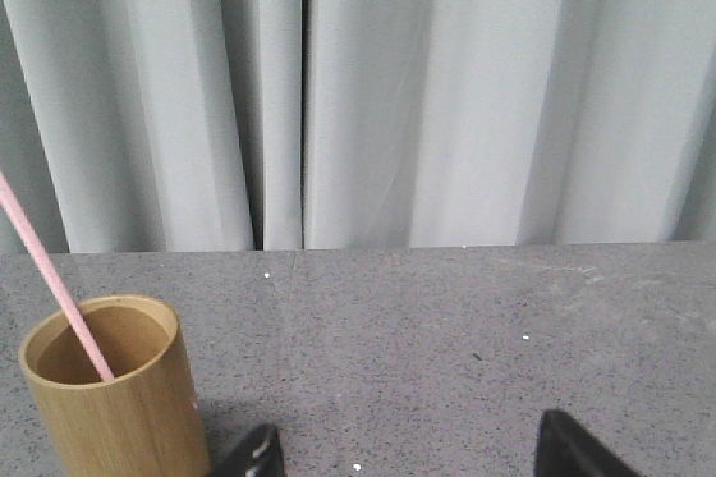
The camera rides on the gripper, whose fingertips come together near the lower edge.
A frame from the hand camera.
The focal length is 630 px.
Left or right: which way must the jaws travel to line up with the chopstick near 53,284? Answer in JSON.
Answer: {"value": "left"}
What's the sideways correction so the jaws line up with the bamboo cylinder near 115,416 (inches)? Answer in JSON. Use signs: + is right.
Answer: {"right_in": -5.9}
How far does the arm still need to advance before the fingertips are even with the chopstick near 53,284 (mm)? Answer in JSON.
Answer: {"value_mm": 230}
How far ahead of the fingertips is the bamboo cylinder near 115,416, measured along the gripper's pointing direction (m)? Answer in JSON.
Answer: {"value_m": 0.177}
